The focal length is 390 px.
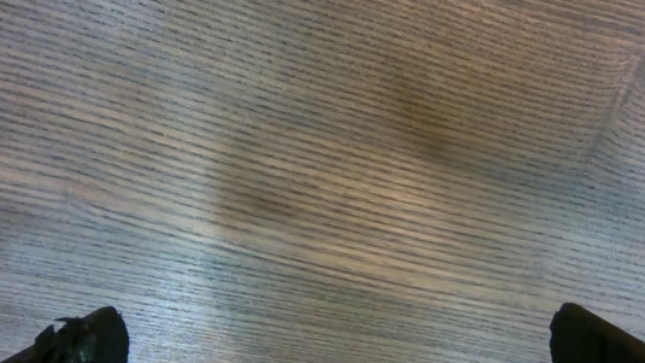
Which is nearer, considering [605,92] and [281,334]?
[605,92]

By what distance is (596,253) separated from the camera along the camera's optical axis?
0.135 metres

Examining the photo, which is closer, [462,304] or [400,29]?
[400,29]

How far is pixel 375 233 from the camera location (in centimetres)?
13.5

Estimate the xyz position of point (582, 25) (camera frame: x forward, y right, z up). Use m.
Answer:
(0.117, 0.081, 0.049)

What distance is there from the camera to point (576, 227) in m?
0.133

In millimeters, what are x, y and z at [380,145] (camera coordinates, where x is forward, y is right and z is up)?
(127, 19, 12)

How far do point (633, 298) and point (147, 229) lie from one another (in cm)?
18.0

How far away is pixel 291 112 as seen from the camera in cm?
12.6

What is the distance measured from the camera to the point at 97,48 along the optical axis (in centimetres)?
12.2

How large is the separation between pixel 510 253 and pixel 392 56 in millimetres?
81

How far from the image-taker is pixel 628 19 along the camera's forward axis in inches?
4.59

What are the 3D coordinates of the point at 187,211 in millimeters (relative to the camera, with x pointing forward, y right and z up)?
(134, -45, -10)

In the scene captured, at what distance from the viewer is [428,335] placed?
0.144 m

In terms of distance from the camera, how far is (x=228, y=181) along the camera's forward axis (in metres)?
0.131

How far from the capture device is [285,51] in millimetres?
121

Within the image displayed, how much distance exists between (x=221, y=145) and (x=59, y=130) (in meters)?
0.050

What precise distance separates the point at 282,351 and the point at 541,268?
10.1 centimetres

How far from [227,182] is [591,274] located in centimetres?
13.5

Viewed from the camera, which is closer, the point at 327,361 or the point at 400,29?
the point at 400,29

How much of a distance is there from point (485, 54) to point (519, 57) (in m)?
0.011
